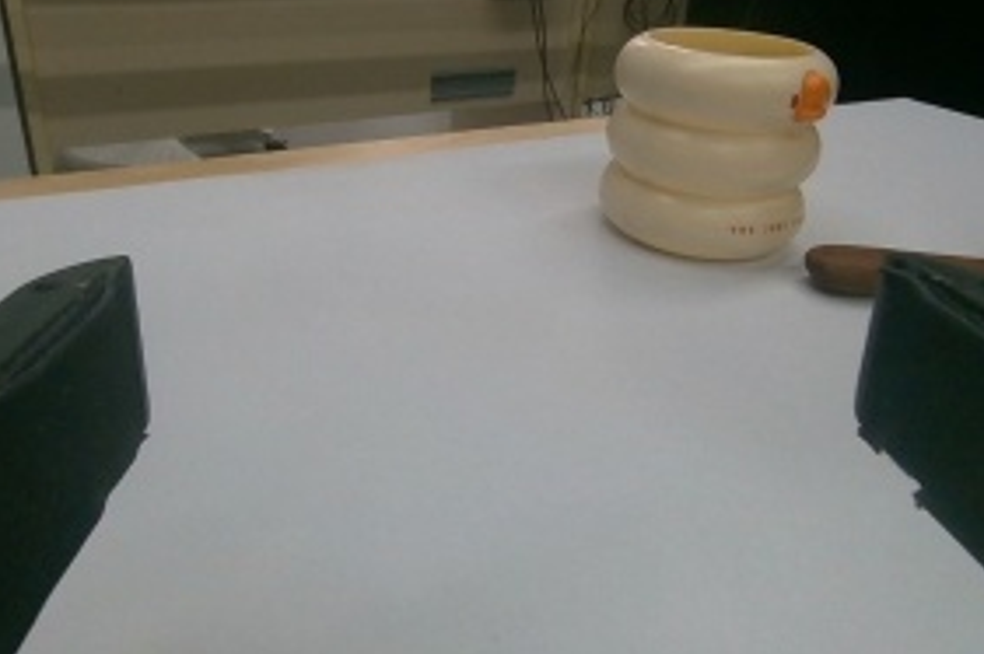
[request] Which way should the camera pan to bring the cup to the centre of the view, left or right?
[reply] right
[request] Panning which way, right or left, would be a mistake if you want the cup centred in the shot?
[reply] left
